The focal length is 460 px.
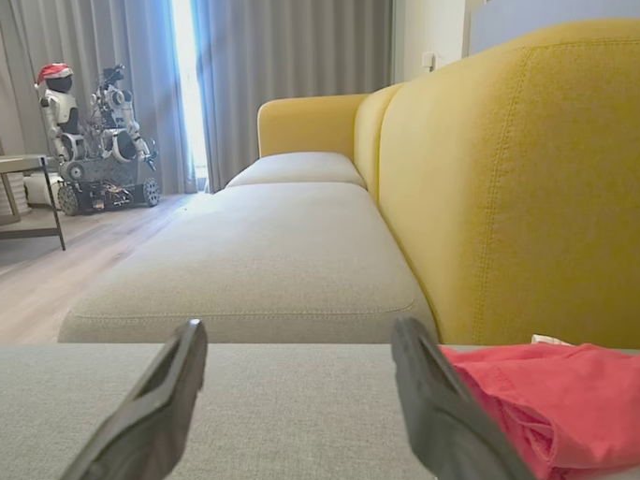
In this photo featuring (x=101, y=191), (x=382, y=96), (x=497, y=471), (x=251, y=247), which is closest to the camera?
(x=497, y=471)

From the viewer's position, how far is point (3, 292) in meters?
1.683

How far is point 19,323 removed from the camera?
1.402 m

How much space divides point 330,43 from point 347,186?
243.4 cm

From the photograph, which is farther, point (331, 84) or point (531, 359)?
point (331, 84)

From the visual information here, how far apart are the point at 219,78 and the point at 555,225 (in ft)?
11.539

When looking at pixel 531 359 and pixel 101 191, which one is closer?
pixel 531 359

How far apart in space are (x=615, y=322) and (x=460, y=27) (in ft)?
4.945

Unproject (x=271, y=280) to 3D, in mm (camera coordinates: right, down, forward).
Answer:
(-72, 60, 682)

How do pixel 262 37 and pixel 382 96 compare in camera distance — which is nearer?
pixel 382 96

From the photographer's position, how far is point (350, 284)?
26.70 inches

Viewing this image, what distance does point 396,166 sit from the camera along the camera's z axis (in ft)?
3.875

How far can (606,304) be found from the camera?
549 mm

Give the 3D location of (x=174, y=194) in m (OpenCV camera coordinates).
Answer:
(-1.207, -0.378, 3.826)

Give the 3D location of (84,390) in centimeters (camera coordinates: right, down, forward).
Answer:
(-19.6, 12.4, 35.9)

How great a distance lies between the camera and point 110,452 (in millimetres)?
67

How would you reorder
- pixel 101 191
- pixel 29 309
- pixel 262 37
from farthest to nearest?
pixel 262 37
pixel 101 191
pixel 29 309

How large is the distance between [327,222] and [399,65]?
8.525ft

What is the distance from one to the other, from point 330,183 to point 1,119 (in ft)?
9.912

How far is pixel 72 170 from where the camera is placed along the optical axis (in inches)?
127.08

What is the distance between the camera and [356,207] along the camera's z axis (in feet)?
3.902

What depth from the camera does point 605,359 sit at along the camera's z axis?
251 millimetres

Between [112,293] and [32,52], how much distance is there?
3.813 metres
